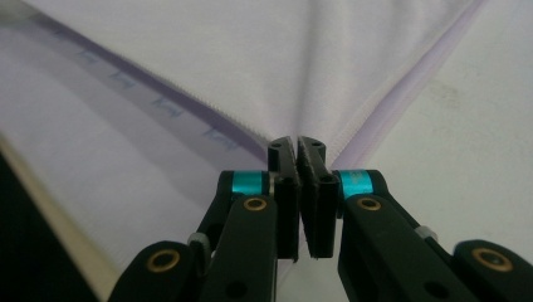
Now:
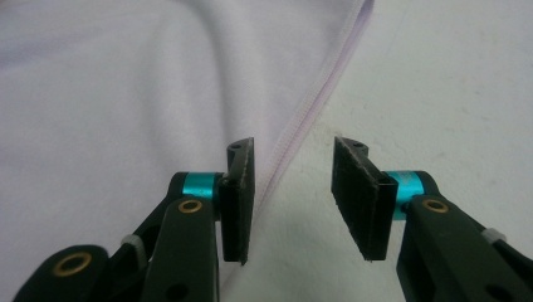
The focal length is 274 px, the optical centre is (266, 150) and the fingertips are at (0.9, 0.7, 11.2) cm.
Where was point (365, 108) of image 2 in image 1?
[478, 75]
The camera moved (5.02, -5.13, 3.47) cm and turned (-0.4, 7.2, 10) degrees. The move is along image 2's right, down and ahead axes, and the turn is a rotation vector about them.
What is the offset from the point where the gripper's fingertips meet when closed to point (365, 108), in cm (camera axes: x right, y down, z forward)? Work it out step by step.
In image 1: (478, 75)
Lens distortion: small
Corrected for the turn = (478, 75) rotated by (0.4, -7.2, -10) degrees = (414, 49)
Disparity in y = 49 - 108 = -59 px
Pixels from centre = 49 - 150 = -101 px
Depth = (focal length * move down - pixels from centre * move ahead) / disparity = (274 * (-5.13) - (-101) * 3.47) / (-59) = (-1405.62 - (-350.47)) / (-59) = -1055.15 / (-59) = 17.9 cm
Right of the camera = (x - centre x) * depth / focal length = (365 - 266) * 17.9 / 274 = 6.5 cm
Down from the camera = (y - centre y) * depth / focal length = (108 - 150) * 17.9 / 274 = -2.7 cm
Offset = (right, down, depth) - fingertips = (6.5, -2.7, 17.9) - (0.9, 0.7, 11.2) = (5.6, -3.4, 6.7) cm
Is that point where the fingertips would close? no
